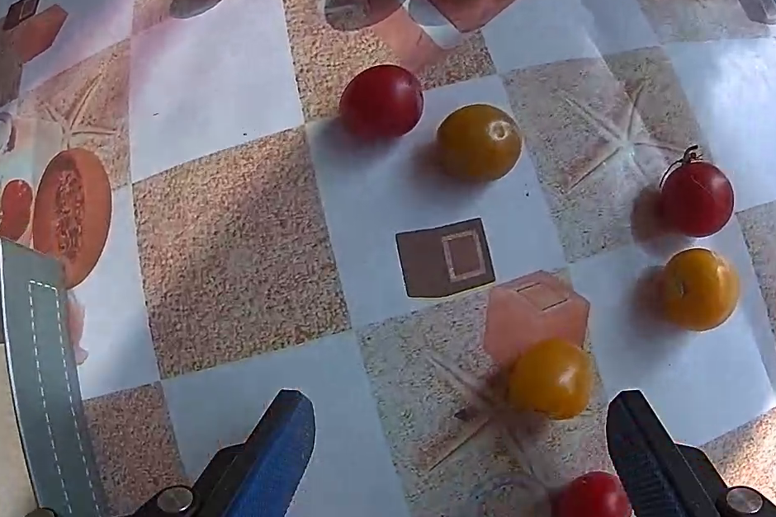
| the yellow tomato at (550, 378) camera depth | 12 centimeters |
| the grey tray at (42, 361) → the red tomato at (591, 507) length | 16 centimeters |
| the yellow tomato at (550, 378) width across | 2 centimeters |
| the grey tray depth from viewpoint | 11 centimeters |
